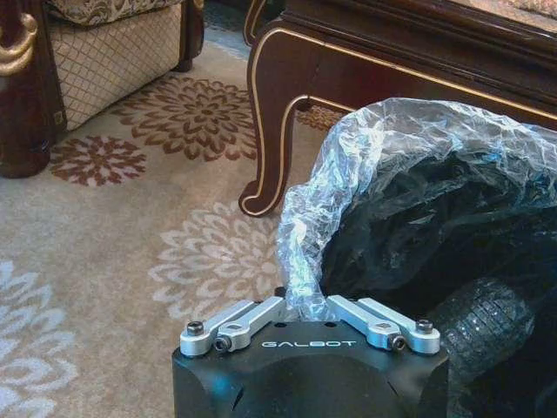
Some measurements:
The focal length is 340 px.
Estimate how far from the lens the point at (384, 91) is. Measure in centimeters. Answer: approx. 59.6 cm
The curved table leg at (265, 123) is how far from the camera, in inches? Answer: approx. 27.0 in
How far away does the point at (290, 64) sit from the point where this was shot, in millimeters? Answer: approx. 603 mm
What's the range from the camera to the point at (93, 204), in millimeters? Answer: approx. 751 mm
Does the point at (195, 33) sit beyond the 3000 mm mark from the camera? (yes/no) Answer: no
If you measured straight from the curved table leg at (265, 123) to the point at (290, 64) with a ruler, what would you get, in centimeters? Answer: approx. 12.6 cm
